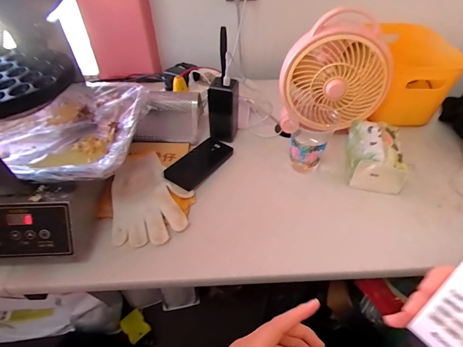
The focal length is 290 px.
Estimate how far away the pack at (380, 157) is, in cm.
56.7
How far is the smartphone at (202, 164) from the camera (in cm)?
58.7
